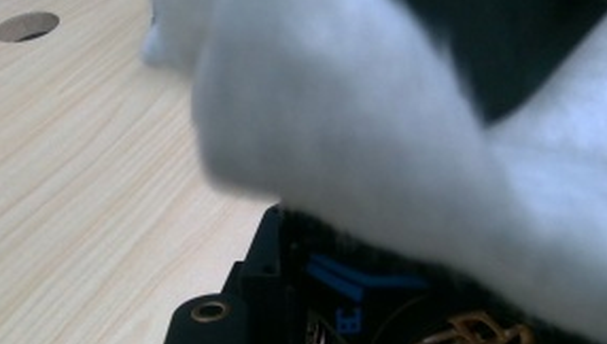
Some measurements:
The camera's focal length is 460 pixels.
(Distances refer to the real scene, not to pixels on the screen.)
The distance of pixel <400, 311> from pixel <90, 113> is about 0.287 m.
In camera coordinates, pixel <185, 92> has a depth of 0.326 m.
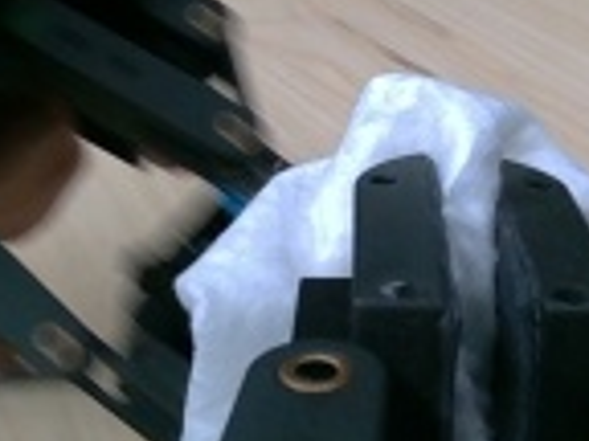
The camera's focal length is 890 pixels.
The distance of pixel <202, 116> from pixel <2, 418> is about 0.191 m.
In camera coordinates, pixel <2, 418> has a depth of 0.310 m.
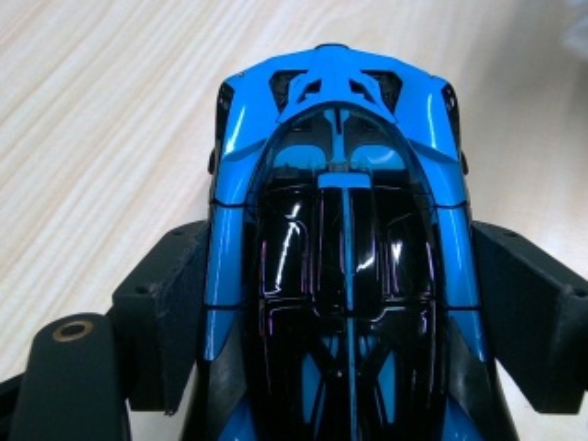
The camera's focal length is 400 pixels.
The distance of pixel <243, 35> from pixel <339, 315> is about 0.162 m.
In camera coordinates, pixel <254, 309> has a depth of 0.075 m.
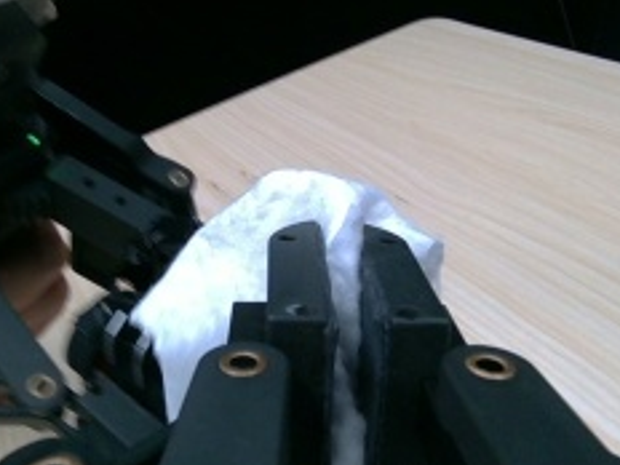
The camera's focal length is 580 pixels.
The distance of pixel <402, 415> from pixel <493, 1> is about 1.332 m.
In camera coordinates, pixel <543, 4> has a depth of 1.396 m.
